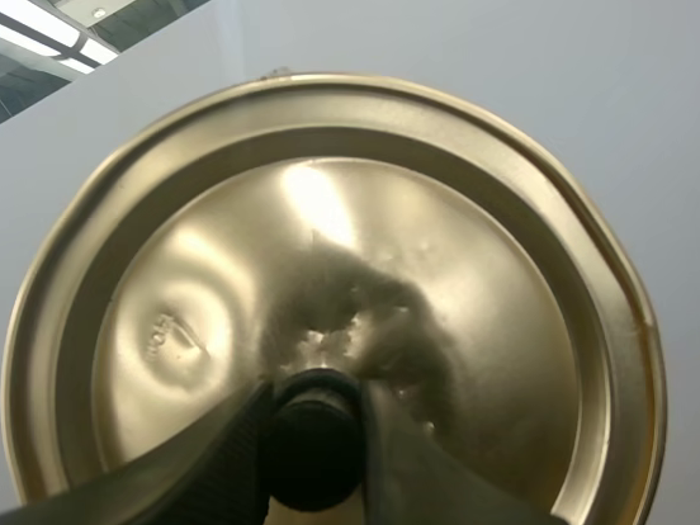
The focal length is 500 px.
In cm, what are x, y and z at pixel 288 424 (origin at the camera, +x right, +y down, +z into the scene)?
(-1.3, 3.4, 10.5)

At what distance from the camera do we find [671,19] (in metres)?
0.382

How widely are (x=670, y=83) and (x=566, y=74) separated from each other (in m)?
0.080

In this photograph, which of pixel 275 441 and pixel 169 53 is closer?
pixel 275 441

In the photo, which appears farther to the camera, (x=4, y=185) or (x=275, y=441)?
(x=4, y=185)

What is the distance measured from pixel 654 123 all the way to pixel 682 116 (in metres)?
0.022

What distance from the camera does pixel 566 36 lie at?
39.1 centimetres

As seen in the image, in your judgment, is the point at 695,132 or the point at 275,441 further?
the point at 695,132

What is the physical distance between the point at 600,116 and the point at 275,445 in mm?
383

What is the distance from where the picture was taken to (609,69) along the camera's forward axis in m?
0.385

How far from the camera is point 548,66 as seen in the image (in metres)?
0.390

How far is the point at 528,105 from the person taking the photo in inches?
15.41

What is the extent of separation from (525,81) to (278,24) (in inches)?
8.24

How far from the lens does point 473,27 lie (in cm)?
40.0

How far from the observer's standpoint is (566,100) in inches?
15.26

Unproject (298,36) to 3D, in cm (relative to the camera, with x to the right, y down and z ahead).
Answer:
(-4.3, -18.9, 41.6)

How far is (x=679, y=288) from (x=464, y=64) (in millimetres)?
244

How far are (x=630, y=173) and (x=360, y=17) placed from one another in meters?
0.251

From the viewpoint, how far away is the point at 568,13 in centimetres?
39.2

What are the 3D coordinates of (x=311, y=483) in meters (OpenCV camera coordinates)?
(-0.008, 0.047, 0.104)

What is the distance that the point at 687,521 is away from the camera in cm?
35.9
